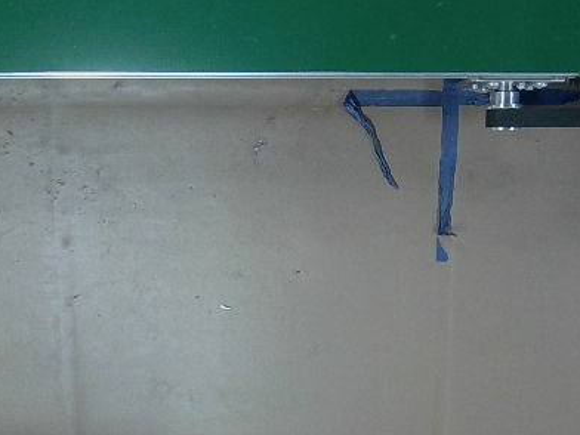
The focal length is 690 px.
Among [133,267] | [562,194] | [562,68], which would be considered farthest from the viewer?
[133,267]

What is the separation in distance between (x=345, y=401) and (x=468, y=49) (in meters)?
0.236

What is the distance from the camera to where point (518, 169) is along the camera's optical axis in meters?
0.418

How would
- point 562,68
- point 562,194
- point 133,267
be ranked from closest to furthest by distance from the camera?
point 562,68, point 562,194, point 133,267

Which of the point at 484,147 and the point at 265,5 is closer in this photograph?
the point at 265,5

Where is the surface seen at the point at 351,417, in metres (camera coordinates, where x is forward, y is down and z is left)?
(0.448, 0.133, -0.041)

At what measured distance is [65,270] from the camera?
17.81 inches

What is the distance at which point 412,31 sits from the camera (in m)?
0.348

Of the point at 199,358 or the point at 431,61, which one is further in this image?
the point at 199,358

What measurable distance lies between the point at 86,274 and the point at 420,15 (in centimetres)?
26.3

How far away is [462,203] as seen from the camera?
16.70 inches

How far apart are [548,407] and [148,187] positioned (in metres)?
0.294

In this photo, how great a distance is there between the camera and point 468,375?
437mm

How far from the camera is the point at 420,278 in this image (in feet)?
1.419

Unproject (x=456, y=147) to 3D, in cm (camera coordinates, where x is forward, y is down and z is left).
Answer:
(42.0, -4.3, -10.2)

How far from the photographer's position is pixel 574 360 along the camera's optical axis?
1.410 feet

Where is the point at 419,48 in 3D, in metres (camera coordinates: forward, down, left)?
(0.348, -0.085, -0.065)

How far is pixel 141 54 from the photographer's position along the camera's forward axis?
362 millimetres

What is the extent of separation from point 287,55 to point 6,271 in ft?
0.788

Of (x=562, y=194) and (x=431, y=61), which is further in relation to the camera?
(x=562, y=194)

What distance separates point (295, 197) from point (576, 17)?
0.189 metres

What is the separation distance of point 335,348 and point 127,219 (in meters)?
0.157

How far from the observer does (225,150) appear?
1.423ft
